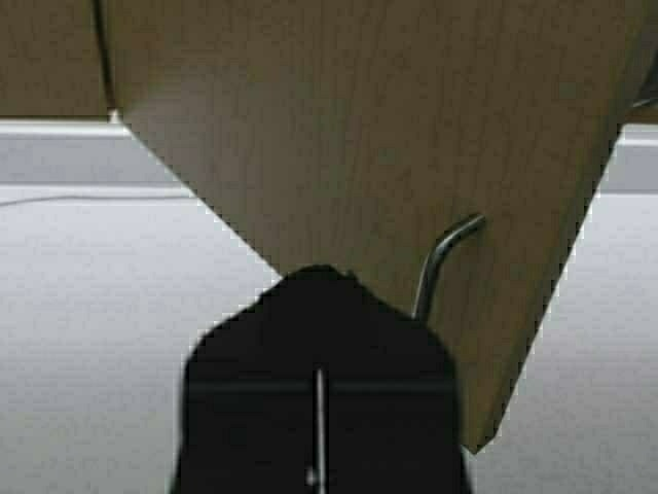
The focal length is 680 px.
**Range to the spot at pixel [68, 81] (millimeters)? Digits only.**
541

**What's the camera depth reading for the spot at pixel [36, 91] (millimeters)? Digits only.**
544

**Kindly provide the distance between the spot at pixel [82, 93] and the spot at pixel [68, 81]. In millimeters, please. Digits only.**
13

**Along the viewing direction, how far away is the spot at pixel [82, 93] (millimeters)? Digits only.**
548

